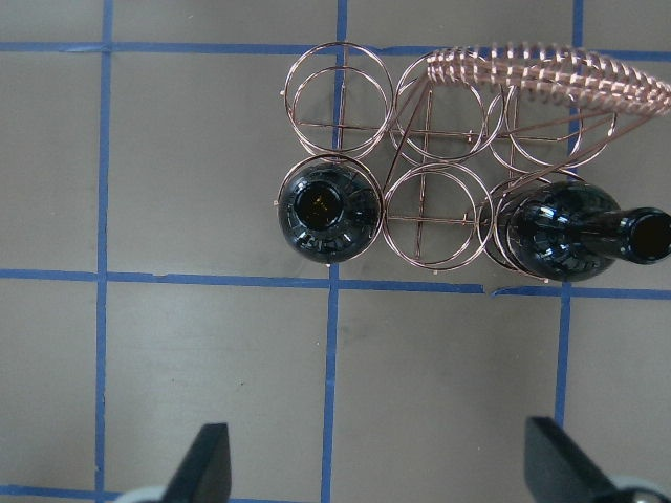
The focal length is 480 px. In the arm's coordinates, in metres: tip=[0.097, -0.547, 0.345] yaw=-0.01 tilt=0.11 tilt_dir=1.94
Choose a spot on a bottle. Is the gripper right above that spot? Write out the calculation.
Bottle: pixel (564, 231)
Where the gripper would land: (365, 311)
Error right in the picture ≈ 0.129 m
Error up in the picture ≈ 0.072 m
Picture right, in the arm's axes = (cos(yaw), sin(yaw)) = (cos(-0.01), sin(-0.01)) = (1.000, -0.010)
Picture up, in the arm's axes = (-sin(yaw), cos(yaw)) = (0.010, 1.000)
Move = error right * picture right + error up * picture up = 0.129 * (1.000, -0.010) + 0.072 * (0.010, 1.000) = (0.130, 0.071) m
New position = tip + move = (0.097, -0.547) + (0.130, 0.071) = (0.227, -0.476) m
Distance to move = sqrt(0.130^2 + 0.071^2) = 0.148 m
Lined up (within 0.02 m)? 0.148 >= 0.02, so no
